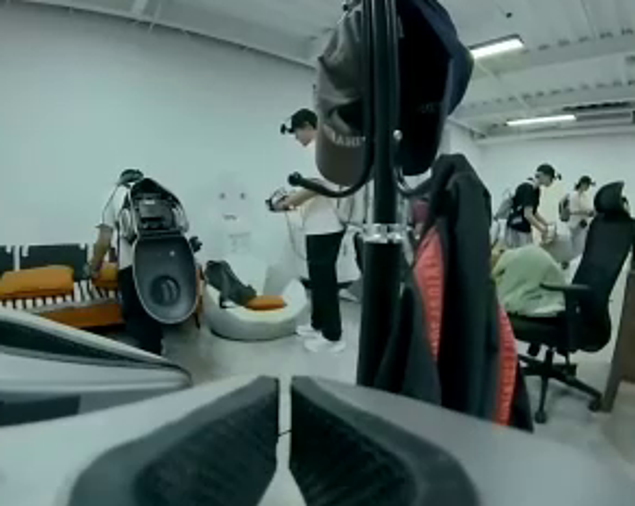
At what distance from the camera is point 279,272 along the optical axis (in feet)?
10.628

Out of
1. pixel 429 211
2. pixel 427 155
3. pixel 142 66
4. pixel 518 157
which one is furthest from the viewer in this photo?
pixel 518 157

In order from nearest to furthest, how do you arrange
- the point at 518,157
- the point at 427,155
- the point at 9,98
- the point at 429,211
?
the point at 429,211 < the point at 427,155 < the point at 9,98 < the point at 518,157

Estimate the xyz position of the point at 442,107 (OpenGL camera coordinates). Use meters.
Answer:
(0.149, 0.166, -0.350)

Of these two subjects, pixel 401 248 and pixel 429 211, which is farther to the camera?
pixel 401 248

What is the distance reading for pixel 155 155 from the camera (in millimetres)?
2671

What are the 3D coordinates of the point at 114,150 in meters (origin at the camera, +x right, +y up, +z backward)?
(-1.763, 0.864, -2.435)

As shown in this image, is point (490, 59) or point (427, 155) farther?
point (490, 59)

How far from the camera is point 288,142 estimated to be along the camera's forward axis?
11.663 feet

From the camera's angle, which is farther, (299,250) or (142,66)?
(299,250)

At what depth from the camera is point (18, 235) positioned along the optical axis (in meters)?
2.010

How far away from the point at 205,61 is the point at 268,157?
120.9cm

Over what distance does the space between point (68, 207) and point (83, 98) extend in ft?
3.128

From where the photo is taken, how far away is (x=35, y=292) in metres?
1.745

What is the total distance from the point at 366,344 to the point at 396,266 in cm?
11.3

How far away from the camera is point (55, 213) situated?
2191 mm

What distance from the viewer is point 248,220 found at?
3.332 m

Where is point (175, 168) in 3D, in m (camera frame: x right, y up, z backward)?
(-1.323, 0.777, -2.799)

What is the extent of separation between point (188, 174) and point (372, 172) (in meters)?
2.852

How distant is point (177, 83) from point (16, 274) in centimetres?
219.0

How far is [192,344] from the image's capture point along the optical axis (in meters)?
2.334

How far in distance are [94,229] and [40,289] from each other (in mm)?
804

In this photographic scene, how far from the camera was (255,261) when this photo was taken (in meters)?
3.079
